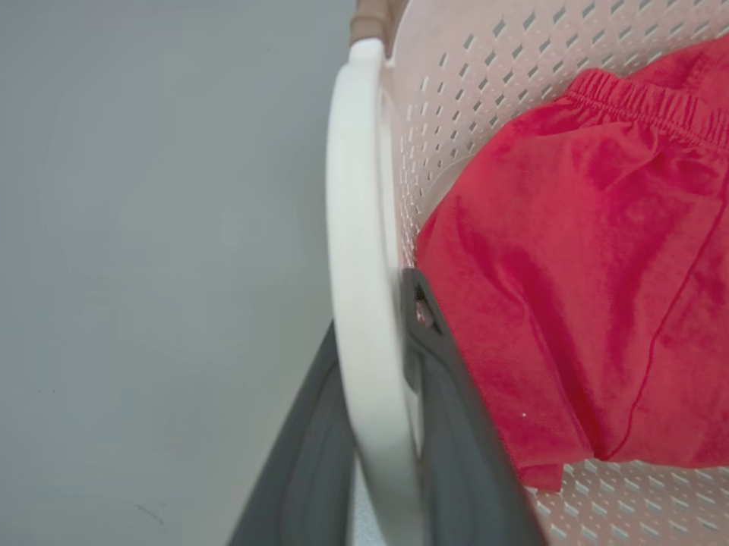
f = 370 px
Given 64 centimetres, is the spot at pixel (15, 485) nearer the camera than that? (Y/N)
Y
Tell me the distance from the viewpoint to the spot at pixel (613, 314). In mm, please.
About 172 millimetres
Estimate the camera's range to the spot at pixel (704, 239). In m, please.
About 0.164 metres
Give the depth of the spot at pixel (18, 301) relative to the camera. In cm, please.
About 37.9 centimetres
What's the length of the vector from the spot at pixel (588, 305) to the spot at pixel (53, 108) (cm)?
About 53.5 centimetres
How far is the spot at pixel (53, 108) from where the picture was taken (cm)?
About 39.1 centimetres
